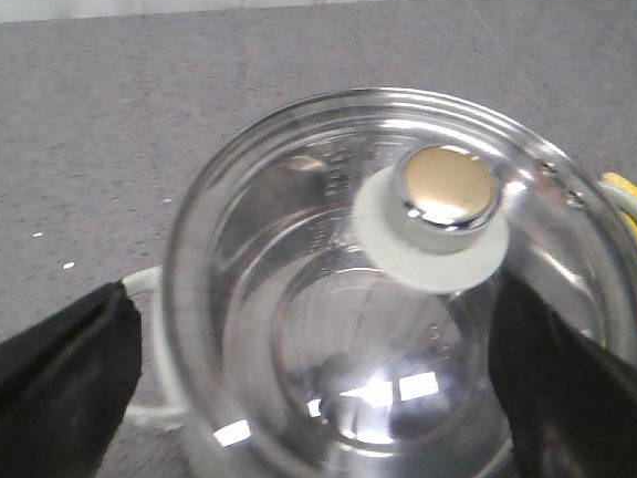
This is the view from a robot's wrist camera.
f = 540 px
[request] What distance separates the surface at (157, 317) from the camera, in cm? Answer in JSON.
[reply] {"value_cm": 25.6}
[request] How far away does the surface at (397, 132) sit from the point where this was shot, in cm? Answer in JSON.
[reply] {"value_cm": 33.7}
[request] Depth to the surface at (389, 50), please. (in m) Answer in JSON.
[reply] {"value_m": 0.586}
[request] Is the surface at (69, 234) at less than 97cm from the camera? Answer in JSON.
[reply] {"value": true}
